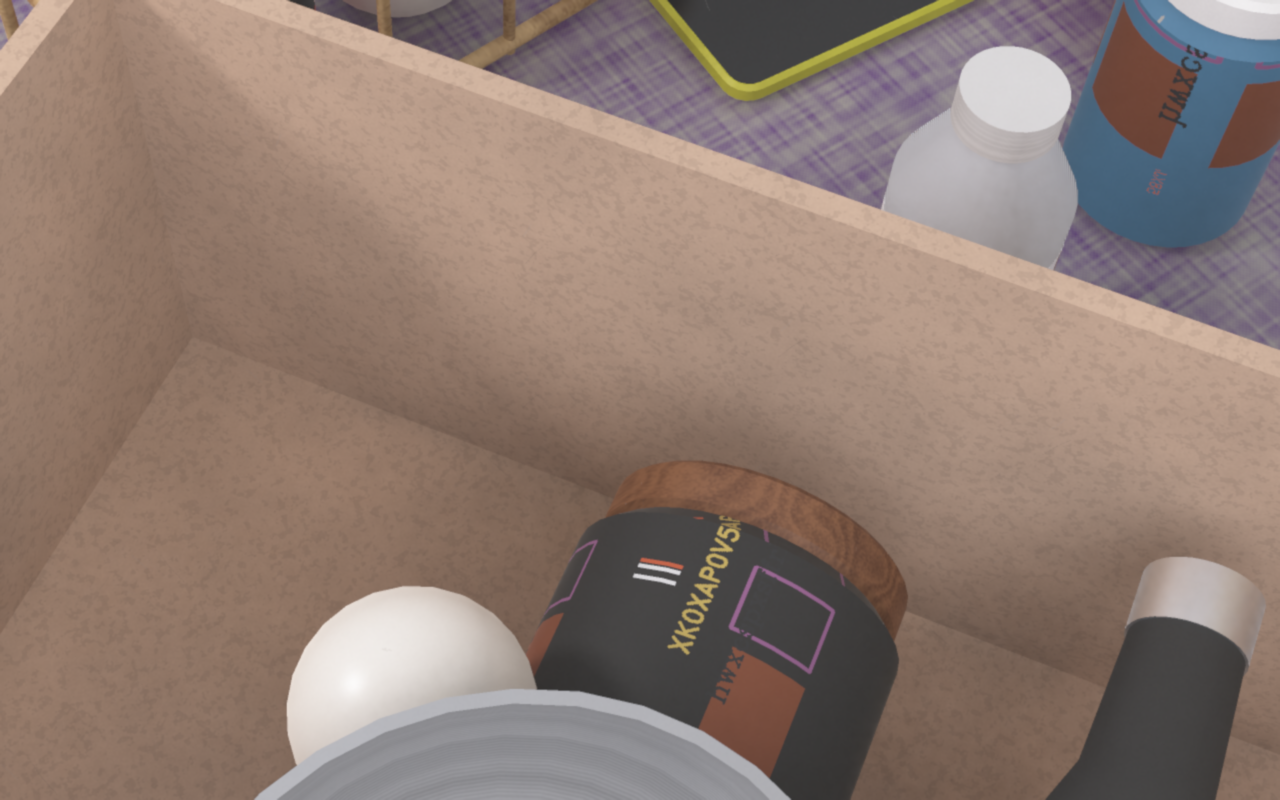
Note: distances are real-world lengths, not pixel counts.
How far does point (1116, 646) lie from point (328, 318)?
247mm

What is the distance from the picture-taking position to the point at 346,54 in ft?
1.63

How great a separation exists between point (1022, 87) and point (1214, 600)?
149 mm

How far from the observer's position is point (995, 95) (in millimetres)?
542

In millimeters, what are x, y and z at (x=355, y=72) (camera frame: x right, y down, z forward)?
(-70, -81, 501)

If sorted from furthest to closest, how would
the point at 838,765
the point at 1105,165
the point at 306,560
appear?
1. the point at 1105,165
2. the point at 306,560
3. the point at 838,765

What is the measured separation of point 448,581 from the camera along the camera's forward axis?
23.83 inches

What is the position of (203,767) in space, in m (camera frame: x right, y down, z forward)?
(-0.122, 0.103, 0.570)

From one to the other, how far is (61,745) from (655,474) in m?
0.19

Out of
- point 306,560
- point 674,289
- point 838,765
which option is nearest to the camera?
point 838,765

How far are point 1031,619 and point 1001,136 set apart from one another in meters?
0.14

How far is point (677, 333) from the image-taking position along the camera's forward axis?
538mm

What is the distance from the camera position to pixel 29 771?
0.57 metres

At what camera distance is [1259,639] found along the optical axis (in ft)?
1.79

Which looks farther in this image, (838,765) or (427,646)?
(838,765)

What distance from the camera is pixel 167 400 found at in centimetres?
63.3

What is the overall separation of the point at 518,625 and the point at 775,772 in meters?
0.14

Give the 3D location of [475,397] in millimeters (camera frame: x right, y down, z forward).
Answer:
(-49, -1, 607)

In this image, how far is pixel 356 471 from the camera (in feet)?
2.05

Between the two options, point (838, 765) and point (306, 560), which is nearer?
point (838, 765)

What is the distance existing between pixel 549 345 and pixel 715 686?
0.430 ft

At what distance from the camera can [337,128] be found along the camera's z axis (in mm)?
523

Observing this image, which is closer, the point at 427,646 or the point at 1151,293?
the point at 427,646
